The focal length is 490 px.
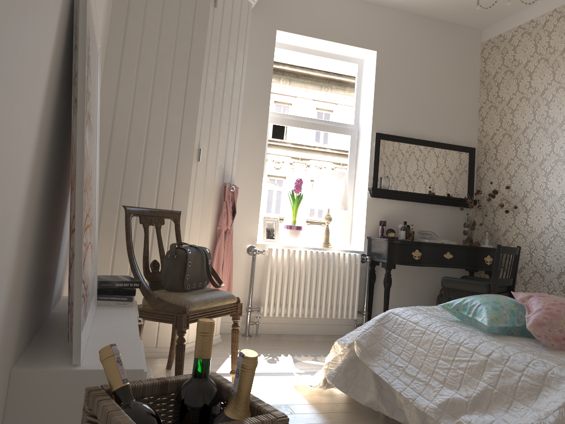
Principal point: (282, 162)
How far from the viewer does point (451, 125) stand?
4.56 meters

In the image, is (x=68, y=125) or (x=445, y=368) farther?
(x=445, y=368)

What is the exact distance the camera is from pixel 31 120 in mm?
1105

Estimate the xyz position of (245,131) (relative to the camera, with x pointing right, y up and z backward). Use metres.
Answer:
(-0.30, 0.25, -3.94)

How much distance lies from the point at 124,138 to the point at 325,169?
6.42 feet

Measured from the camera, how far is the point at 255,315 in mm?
3808

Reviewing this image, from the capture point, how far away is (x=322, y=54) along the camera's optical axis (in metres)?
4.51

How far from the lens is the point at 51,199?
155 centimetres

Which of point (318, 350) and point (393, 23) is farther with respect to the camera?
point (393, 23)

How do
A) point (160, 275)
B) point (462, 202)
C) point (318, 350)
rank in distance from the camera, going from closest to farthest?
1. point (160, 275)
2. point (318, 350)
3. point (462, 202)

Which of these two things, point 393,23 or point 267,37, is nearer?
point 267,37

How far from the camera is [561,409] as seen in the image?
1348 millimetres

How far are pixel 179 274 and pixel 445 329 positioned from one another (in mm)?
1268

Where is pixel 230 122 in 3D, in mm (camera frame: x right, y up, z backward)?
(-373, 290, -3521)

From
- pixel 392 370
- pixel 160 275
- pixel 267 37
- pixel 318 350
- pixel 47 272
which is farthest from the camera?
pixel 267 37

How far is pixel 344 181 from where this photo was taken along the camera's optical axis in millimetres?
4135

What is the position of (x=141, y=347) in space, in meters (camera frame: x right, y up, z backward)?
(-0.45, -0.59, -1.57)

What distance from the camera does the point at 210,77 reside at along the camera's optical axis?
329 cm

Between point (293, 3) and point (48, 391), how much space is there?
359 cm

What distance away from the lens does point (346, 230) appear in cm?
440

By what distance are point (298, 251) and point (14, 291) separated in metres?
2.81

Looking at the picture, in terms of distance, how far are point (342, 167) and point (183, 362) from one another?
102 inches

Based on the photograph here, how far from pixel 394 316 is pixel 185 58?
79.7 inches
